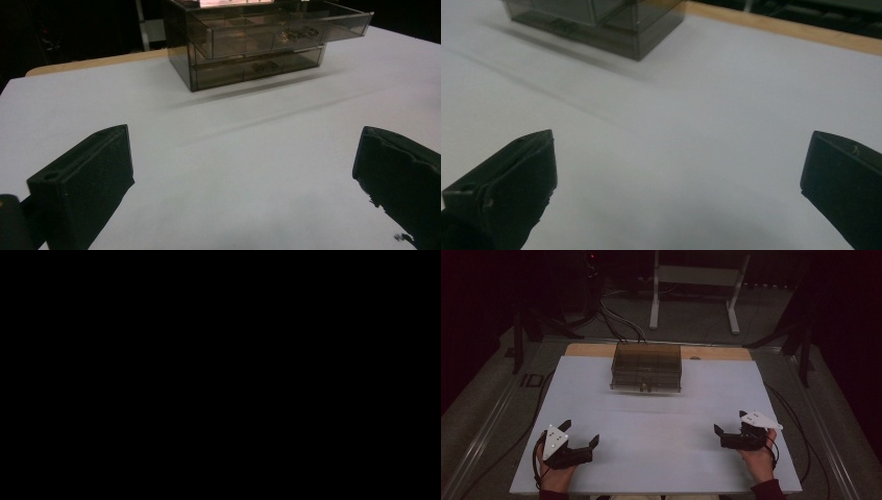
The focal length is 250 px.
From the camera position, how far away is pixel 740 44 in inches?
13.44

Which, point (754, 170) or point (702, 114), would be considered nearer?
point (754, 170)

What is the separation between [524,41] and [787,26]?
40.9 cm

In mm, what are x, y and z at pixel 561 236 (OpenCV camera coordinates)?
(-67, 75, 166)

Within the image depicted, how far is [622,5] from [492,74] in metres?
0.174

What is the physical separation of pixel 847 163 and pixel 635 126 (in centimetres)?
18.1

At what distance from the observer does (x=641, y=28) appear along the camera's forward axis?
28.3 cm

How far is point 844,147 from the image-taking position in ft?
0.250

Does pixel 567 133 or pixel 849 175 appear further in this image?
pixel 567 133

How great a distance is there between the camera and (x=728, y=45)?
1.113 ft

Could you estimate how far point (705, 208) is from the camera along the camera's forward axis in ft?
0.602

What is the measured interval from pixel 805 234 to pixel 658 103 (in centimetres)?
16.4

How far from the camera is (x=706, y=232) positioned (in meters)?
0.172

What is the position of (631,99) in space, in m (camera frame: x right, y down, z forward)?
(-0.032, -0.027, 0.262)

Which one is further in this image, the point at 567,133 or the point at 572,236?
the point at 567,133

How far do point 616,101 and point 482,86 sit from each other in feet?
0.507

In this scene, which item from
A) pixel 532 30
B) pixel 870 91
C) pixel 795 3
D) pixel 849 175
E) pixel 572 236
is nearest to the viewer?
pixel 849 175

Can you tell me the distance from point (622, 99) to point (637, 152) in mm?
69

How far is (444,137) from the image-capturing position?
8.66 inches

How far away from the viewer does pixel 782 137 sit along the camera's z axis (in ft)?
0.756

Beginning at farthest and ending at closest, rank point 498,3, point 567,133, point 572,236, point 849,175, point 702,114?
point 498,3 → point 702,114 → point 567,133 → point 572,236 → point 849,175

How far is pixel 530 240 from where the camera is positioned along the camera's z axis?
164mm

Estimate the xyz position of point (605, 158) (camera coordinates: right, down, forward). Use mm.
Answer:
(-47, 29, 210)
